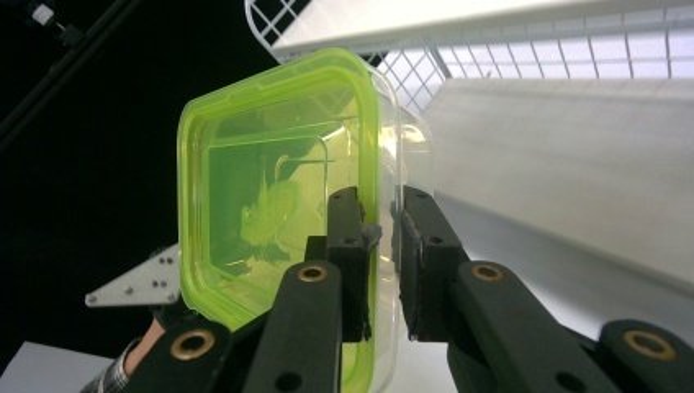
- Which is closer: the surface at x=621, y=267, the surface at x=352, y=311?
- the surface at x=352, y=311
- Which is closer: the surface at x=161, y=194, the surface at x=396, y=20?
- the surface at x=396, y=20
- Which is closer: the surface at x=23, y=284, the surface at x=498, y=38?
- the surface at x=498, y=38
- Find the depth of the surface at x=105, y=120.
- 98.0 cm
